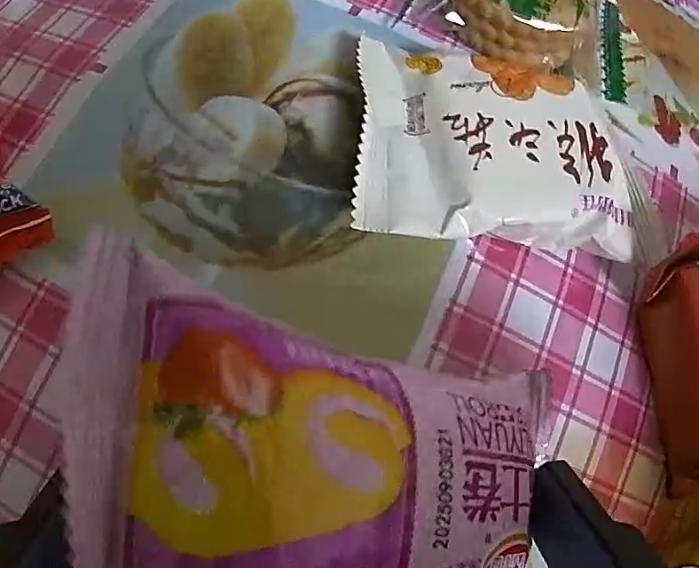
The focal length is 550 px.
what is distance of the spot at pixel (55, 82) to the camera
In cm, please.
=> 13.9
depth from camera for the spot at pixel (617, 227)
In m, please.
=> 0.133
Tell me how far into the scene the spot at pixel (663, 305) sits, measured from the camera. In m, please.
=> 0.132
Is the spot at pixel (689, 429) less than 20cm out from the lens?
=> Yes
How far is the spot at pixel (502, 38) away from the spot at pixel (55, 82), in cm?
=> 13.8
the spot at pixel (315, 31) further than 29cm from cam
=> No
